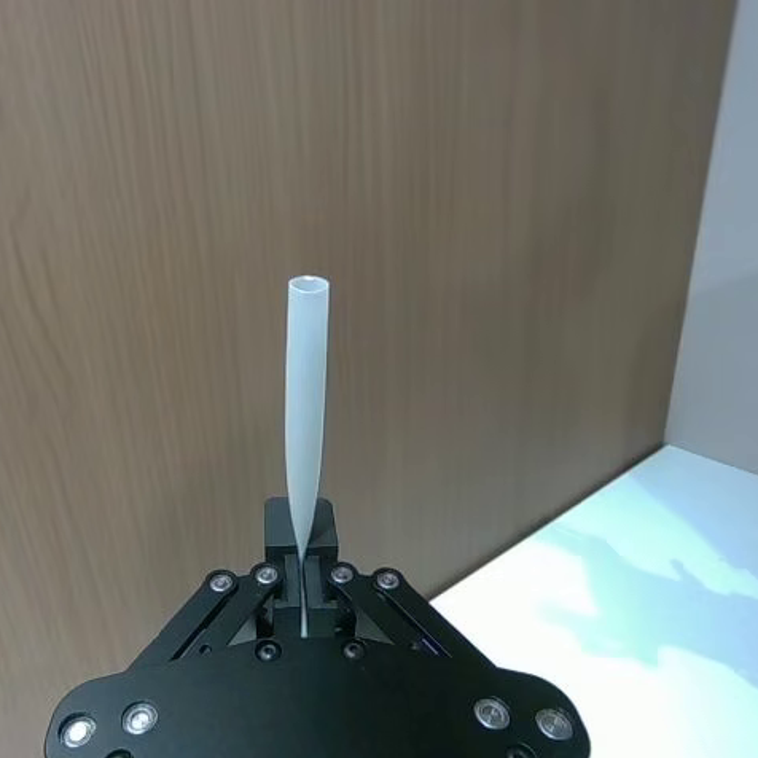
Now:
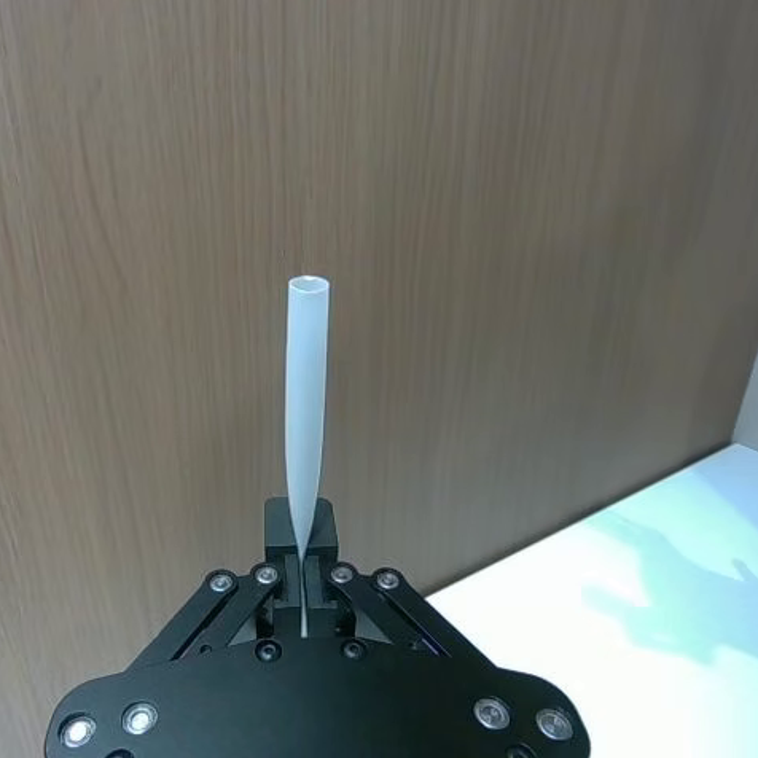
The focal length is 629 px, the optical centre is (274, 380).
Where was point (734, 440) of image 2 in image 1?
[666, 441]
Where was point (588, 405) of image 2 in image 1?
[525, 425]
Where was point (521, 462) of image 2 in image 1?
[467, 486]
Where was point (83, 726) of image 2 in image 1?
on the gripper
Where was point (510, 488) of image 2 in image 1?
[459, 512]
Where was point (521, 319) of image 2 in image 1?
[452, 353]
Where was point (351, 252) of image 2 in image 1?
[282, 309]
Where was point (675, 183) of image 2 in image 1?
[583, 214]
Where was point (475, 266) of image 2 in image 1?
[403, 309]
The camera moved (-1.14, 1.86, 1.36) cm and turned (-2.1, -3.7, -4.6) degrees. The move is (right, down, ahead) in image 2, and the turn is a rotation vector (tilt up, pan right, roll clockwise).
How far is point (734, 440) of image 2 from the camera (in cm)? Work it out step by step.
Match in image 1: (666, 441)
Lens distortion: too large to triangulate
Depth ~ 71.7 cm
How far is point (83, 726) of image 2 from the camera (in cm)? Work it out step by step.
Match in image 1: it moves with the camera, so can't triangulate
Depth ~ 10.3 cm
